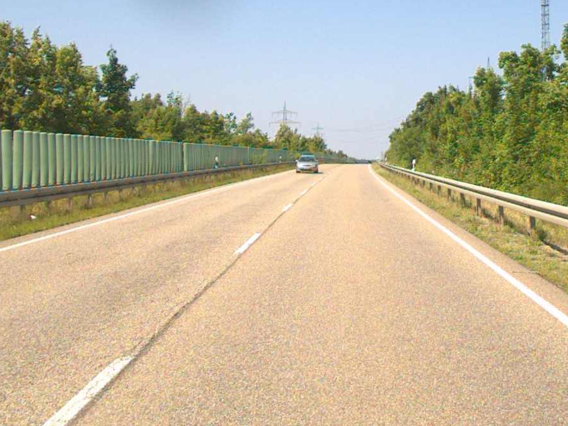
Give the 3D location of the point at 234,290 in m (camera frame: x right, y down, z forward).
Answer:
(-0.54, 0.82, 11.66)

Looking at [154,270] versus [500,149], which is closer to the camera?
[154,270]

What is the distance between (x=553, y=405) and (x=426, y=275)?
679 centimetres

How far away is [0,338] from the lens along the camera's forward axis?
8.82m

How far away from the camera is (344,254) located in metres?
15.9

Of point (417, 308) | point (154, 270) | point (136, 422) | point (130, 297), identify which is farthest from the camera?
point (154, 270)

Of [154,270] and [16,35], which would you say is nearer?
[154,270]

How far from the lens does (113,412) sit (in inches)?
247

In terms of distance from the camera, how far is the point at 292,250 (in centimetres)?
1660

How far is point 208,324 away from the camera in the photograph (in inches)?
370

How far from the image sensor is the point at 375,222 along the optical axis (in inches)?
927

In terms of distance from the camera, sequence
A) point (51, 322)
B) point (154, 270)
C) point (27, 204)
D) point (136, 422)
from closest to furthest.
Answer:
point (136, 422) → point (51, 322) → point (154, 270) → point (27, 204)

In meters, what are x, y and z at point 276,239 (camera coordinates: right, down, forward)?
(-0.13, 0.44, 18.58)

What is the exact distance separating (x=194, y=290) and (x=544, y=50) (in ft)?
178

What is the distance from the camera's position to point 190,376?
7.24 m

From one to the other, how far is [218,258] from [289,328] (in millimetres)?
6149

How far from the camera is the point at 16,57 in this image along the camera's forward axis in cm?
4679

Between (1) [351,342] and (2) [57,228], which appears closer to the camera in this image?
(1) [351,342]

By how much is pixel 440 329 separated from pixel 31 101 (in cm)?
3981

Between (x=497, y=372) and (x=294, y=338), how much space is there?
1.94 m

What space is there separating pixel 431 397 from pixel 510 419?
0.74m

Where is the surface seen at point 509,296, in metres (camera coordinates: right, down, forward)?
(2.49, 0.89, 11.35)

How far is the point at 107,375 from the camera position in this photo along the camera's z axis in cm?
728
